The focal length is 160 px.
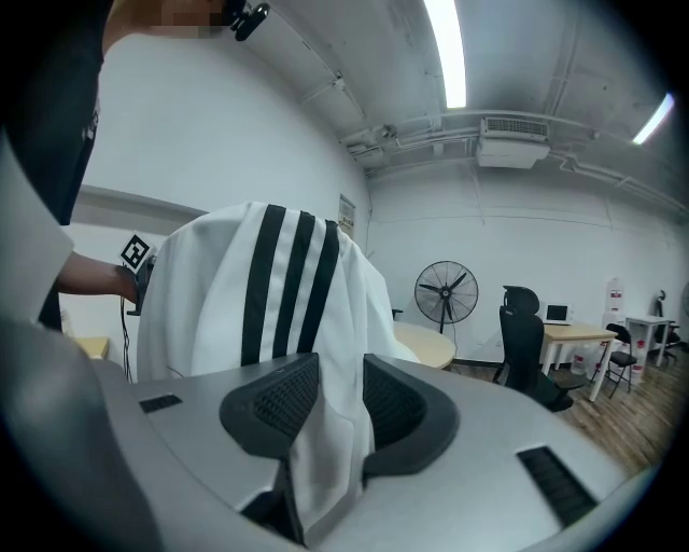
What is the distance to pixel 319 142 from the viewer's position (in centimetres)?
156.3

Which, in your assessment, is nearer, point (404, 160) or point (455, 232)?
point (455, 232)

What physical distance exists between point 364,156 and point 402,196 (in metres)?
0.88

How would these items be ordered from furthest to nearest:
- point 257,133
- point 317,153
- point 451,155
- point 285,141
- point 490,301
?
point 451,155, point 490,301, point 317,153, point 285,141, point 257,133

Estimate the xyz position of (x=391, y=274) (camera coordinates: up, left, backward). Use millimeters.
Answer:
(-1, -746, -2492)

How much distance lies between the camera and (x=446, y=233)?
2.11 meters

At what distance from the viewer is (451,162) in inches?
78.43

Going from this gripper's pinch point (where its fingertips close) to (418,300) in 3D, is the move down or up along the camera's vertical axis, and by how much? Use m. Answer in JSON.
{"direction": "down", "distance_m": 0.291}

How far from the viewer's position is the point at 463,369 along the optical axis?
1747 mm

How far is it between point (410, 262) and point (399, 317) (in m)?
0.85

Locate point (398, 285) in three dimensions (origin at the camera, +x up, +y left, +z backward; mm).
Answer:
(-166, -847, -2422)

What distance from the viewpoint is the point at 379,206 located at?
2.64 m

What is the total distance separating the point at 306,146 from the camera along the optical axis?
55.45 inches

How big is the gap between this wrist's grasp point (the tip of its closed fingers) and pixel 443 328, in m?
2.35

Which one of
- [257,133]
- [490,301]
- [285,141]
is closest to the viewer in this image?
[257,133]

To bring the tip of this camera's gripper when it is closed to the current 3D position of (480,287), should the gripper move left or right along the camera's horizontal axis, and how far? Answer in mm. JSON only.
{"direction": "right", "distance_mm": 1878}

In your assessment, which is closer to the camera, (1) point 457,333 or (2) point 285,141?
(2) point 285,141

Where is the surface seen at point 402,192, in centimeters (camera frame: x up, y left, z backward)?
(135.4, -96.7, -244.9)

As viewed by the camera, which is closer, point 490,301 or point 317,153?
point 317,153

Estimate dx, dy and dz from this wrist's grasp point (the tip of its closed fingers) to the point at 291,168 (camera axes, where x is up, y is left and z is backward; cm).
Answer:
(100.9, 46.7, -118.3)

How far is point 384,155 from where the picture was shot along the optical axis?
86.03 inches

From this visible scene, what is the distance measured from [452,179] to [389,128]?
4.230 feet

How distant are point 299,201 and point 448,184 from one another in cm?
223.4

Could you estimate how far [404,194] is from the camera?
2429 mm

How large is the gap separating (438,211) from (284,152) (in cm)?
217.5

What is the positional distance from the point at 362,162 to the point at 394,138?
0.71 meters

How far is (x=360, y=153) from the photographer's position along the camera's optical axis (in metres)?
2.16
